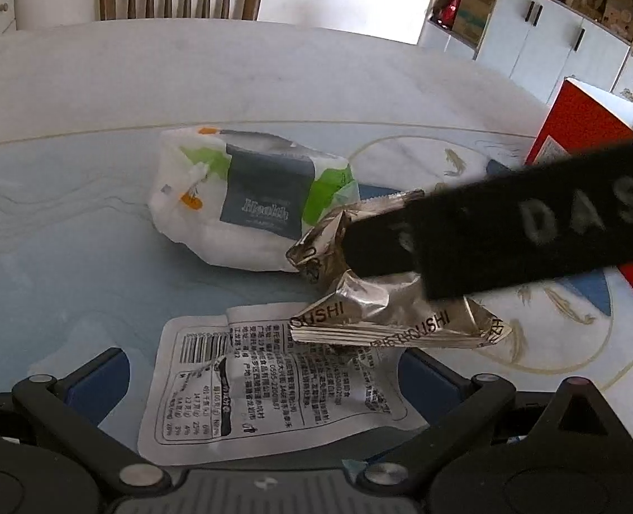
**please estimate depth for point x=250, y=68
Use inches.**
15.7 inches

**Find the depth of point x=581, y=286. Use inches.**
11.2 inches

**Give the depth of point x=263, y=418 relative to the camera. Use inches.**
5.7 inches

**How far away from the viewer does point x=377, y=431 sit (inches)?**
6.3 inches

**what depth is point x=147, y=154 at
Use inches.**
10.3 inches

